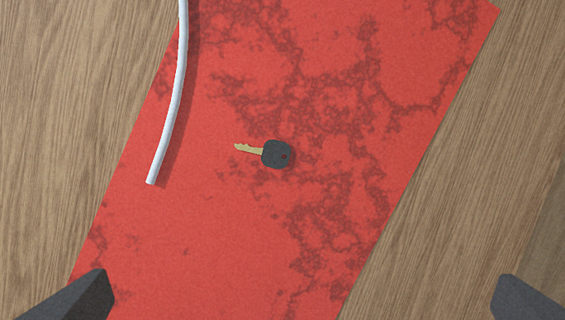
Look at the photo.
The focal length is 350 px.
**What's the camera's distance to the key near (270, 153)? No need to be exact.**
Around 286 millimeters.

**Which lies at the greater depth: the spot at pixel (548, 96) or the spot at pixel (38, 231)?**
Probably the spot at pixel (548, 96).

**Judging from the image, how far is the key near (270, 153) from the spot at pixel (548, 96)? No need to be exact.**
261 millimeters

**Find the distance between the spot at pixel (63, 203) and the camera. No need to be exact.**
Looks like 274 millimeters.

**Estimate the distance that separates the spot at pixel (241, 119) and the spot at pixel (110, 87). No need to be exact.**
approx 98 millimeters

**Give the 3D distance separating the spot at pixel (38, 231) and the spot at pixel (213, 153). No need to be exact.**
~146 millimeters

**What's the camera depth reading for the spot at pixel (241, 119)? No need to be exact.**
281 millimeters or so.

